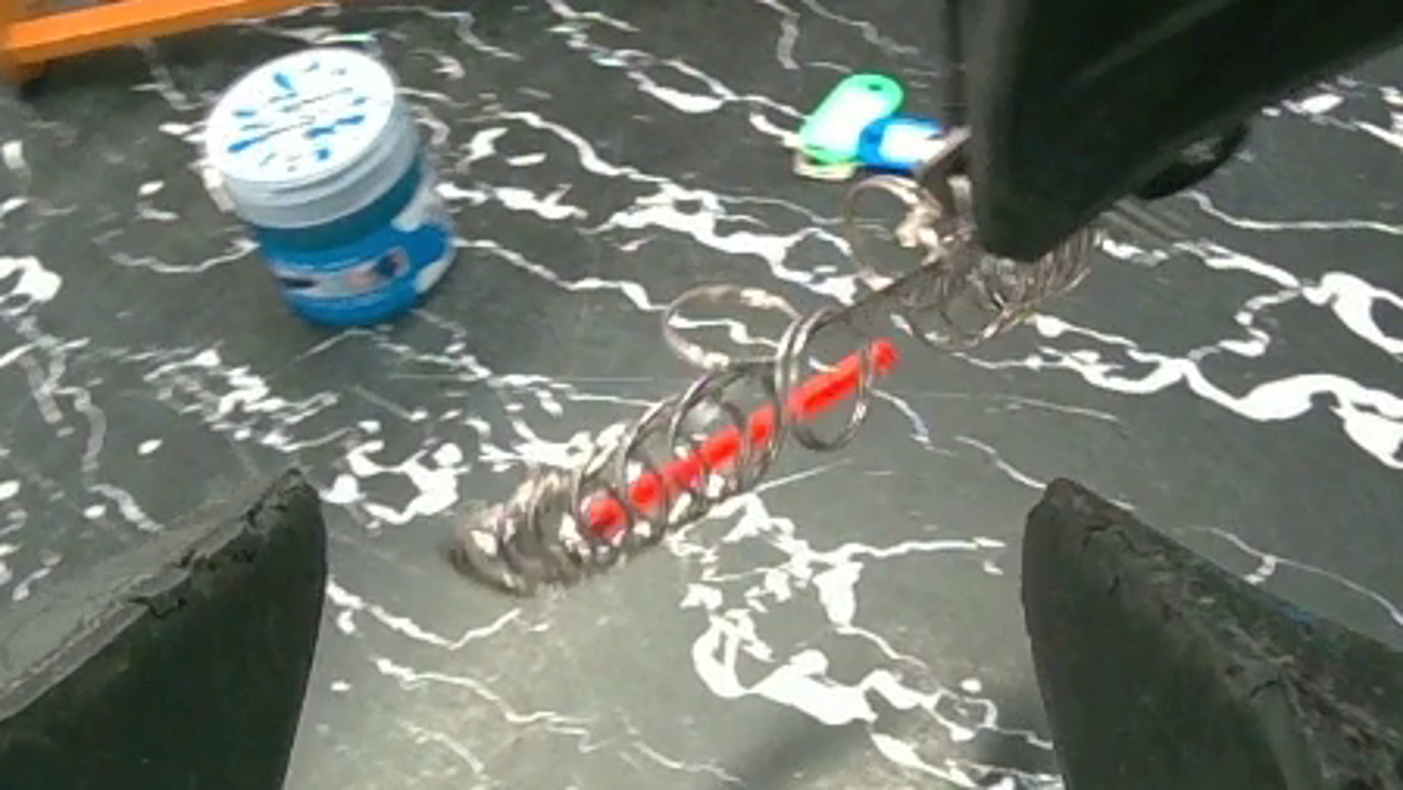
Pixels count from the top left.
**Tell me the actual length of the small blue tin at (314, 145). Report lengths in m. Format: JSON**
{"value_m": 0.091}

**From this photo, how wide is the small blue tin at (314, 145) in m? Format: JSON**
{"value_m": 0.059}

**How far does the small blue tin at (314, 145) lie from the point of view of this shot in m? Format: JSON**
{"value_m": 0.417}

